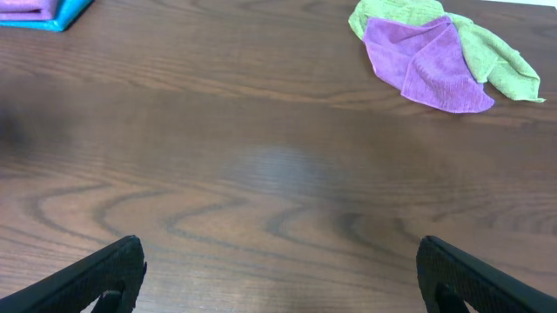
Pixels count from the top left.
is the surface at 379,127 nearer to camera compared to the surface at 109,223
Yes or no?
no
Tell me the distance between the camera and the surface at 243,116. I need it in millimetres.
460 millimeters
Between the surface at 379,127 and the surface at 302,86, how far is it? I need it in millimetres.
147 millimeters
